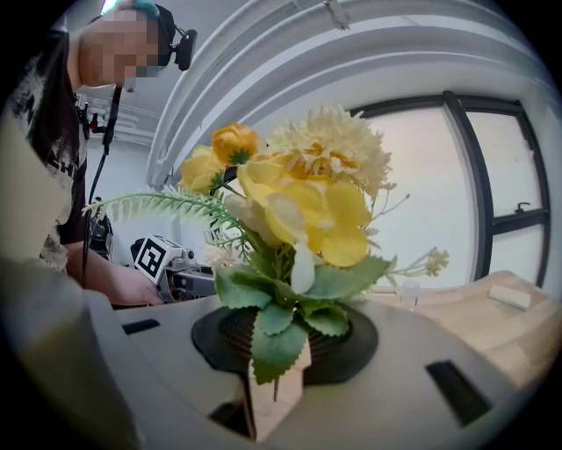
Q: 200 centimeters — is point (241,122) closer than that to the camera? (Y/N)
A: Y
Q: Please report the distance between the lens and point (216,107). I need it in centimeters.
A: 75.9 centimeters
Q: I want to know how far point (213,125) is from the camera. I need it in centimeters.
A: 95.3 centimeters
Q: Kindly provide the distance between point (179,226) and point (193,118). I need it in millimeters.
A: 1737 millimeters
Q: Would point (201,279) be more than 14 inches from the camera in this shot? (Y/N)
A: N
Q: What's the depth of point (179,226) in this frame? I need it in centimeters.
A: 188.7 centimeters
